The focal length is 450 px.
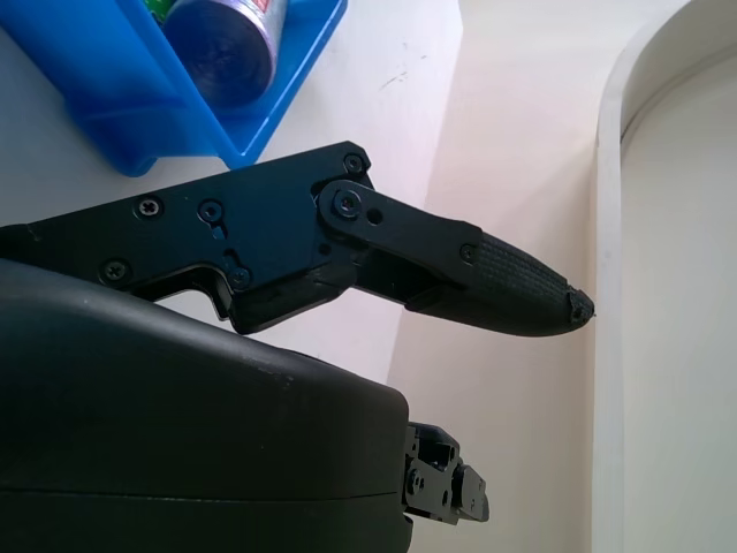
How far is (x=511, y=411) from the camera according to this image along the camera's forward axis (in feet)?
2.060

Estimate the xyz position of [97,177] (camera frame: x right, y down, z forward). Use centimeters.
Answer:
(-12.9, -4.6, 20.6)

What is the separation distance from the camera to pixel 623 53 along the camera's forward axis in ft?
2.039

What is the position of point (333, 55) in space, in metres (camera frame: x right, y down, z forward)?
(-0.039, -0.192, 0.389)

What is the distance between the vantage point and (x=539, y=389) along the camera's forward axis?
0.627 m

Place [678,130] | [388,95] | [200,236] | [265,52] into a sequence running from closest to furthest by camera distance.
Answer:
[200,236] → [265,52] → [388,95] → [678,130]

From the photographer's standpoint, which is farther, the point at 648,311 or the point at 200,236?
the point at 648,311

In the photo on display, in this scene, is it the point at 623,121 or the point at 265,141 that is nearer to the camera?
the point at 265,141

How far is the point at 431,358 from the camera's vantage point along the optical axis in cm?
67.2

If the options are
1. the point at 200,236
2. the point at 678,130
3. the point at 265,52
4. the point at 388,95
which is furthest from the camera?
the point at 678,130

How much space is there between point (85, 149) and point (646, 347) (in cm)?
66.6

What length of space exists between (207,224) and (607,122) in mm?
664

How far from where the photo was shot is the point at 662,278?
2.051 feet

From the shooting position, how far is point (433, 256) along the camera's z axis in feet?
0.301

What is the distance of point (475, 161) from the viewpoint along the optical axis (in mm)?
751

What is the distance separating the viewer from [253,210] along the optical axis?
8.4cm

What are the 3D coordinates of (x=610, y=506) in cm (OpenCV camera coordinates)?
(25.3, 24.8, 48.6)

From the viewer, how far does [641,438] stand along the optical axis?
589 mm

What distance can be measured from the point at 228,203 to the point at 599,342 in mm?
546

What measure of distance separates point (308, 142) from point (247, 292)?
0.993 feet

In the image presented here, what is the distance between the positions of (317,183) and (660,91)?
0.784m

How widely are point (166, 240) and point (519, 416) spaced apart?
0.625 meters

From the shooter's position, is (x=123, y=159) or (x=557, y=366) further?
(x=557, y=366)
